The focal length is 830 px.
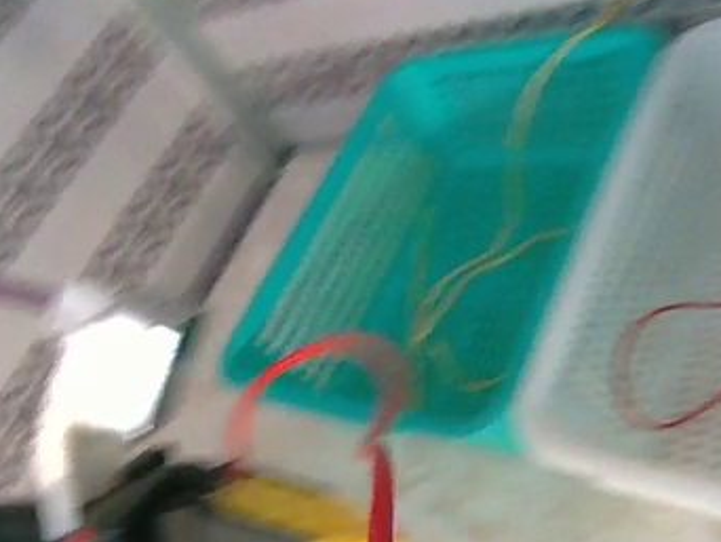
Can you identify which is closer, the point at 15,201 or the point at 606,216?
the point at 606,216

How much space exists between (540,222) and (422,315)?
125 mm

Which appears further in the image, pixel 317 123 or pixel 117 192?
pixel 317 123

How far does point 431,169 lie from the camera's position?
2.590 feet

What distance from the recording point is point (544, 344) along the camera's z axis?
1.602ft

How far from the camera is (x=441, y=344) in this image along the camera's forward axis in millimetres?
668

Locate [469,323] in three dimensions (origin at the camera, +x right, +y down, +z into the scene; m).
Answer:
(0.088, 0.043, 0.668)

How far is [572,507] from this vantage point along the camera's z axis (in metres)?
0.530

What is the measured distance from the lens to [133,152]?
0.909 metres

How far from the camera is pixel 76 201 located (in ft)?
2.827

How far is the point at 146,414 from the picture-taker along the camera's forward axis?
250 millimetres

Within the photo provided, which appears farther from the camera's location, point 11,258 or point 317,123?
point 317,123

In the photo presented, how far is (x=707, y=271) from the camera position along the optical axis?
573 mm

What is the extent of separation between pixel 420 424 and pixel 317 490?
21.6 cm

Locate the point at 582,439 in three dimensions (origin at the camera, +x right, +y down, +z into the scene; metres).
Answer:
(0.130, 0.099, 0.478)

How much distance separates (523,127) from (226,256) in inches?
15.55

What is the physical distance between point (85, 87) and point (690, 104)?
588 millimetres
